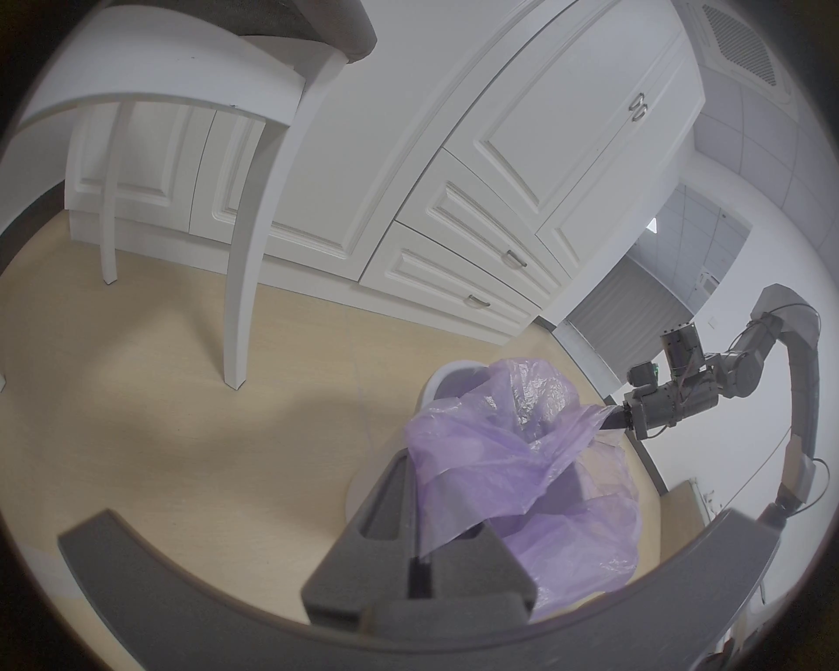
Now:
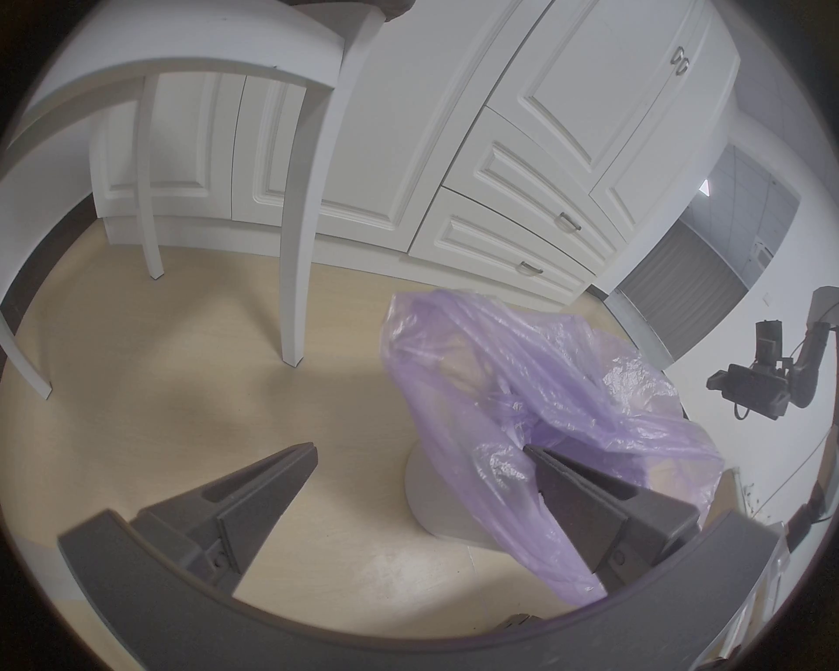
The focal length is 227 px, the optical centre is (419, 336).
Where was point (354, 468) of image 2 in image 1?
[293, 495]
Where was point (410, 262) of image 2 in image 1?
[360, 290]
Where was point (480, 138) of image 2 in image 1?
[435, 178]
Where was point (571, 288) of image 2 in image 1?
[517, 320]
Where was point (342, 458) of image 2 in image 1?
[281, 485]
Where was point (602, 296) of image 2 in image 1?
[550, 327]
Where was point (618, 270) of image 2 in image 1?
[564, 303]
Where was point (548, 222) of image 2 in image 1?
[495, 258]
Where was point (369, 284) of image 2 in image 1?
[319, 310]
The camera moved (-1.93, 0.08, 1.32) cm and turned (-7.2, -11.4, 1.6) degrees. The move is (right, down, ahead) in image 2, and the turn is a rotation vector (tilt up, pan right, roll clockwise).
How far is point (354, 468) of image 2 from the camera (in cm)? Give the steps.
Same point in image 1: (293, 495)
Lens distortion: too large to triangulate
Estimated depth ≈ 27.6 cm
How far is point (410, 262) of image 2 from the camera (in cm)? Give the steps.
Same point in image 1: (360, 290)
Lens distortion: small
Without the rotation = (360, 290) rotated by (7.2, 11.4, -1.6) degrees = (404, 262)
Parallax in x = 404 - 410 = -6 px, too small to triangulate
Estimated depth ≈ 56.8 cm
